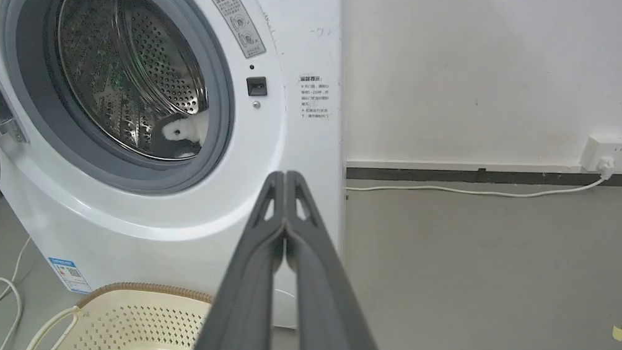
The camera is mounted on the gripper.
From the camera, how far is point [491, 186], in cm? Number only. 99.1
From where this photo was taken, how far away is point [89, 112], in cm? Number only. 55.7
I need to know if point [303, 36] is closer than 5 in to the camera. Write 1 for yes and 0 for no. 0
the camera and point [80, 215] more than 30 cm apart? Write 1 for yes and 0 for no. 1
